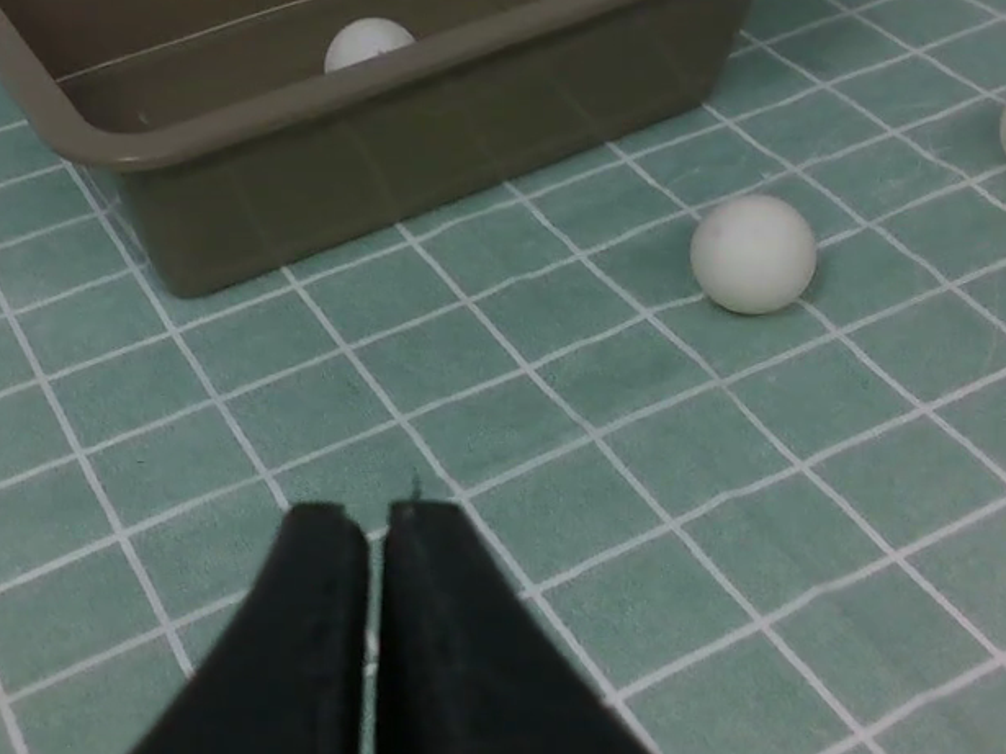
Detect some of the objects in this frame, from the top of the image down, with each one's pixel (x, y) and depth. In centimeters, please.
1. white ball: [360, 40], 58.0 cm
2. white ball: [753, 254], 48.4 cm

